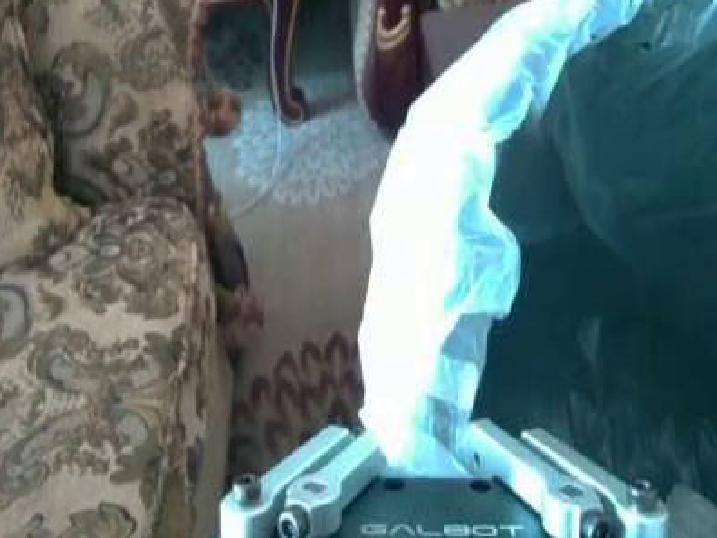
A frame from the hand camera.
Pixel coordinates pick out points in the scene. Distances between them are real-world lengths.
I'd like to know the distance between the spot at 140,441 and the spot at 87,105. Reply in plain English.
Just about 38.9 cm.
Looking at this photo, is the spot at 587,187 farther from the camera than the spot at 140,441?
No
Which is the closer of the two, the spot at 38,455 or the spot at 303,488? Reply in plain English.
The spot at 303,488 is closer.
